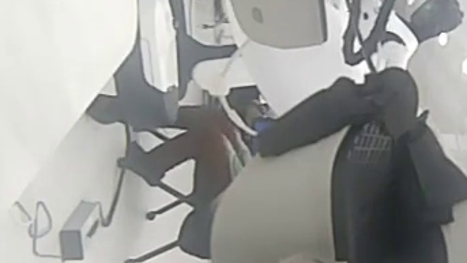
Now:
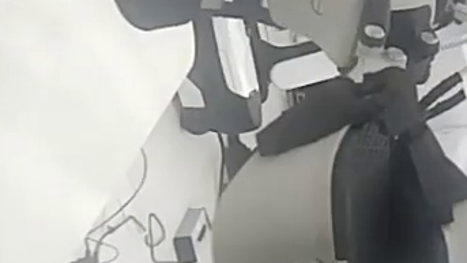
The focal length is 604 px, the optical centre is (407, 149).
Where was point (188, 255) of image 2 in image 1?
[74, 251]
